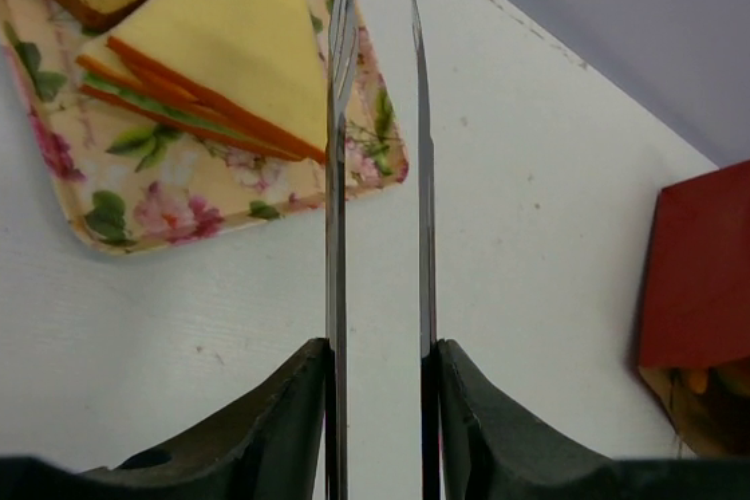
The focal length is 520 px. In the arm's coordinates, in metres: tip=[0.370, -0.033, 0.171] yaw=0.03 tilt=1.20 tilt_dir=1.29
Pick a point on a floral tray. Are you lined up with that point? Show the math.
Floral tray: at (142, 184)
Spot straight below the gripper: (202, 362)
Offset right in the image ≈ -0.040 m
Offset up in the image ≈ 0.087 m
Image right, in the arm's axes = (cos(yaw), sin(yaw)) = (cos(0.03), sin(0.03)) = (1.000, 0.030)
Image up, in the arm's axes = (-sin(yaw), cos(yaw)) = (-0.030, 1.000)
Move = offset right × image right + offset up × image up = -0.040 × (1.000, 0.030) + 0.087 × (-0.030, 1.000) = (-0.043, 0.086) m
Goal = tip + move = (0.370, -0.033) + (-0.043, 0.086) = (0.327, 0.053) m
Length of the move = √((-0.043)² + 0.086²) = 0.096 m
Lined up (within 0.02 m)? 0.096 ≥ 0.02, so no
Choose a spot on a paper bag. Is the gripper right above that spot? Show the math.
Paper bag: at (737, 351)
Spot straight below the gripper: (202, 362)
Offset right in the image ≈ 0.425 m
Offset up in the image ≈ 0.018 m
Image right, in the arm's axes = (cos(yaw), sin(yaw)) = (cos(0.03), sin(0.03)) = (1.000, 0.030)
Image up, in the arm's axes = (-sin(yaw), cos(yaw)) = (-0.030, 1.000)
Move = offset right × image right + offset up × image up = 0.425 × (1.000, 0.030) + 0.018 × (-0.030, 1.000) = (0.424, 0.031) m
Goal = tip + move = (0.370, -0.033) + (0.424, 0.031) = (0.794, -0.002) m
Length of the move = √(0.424² + 0.031²) = 0.425 m
Lined up (within 0.02 m)? 0.425 ≥ 0.02, so no
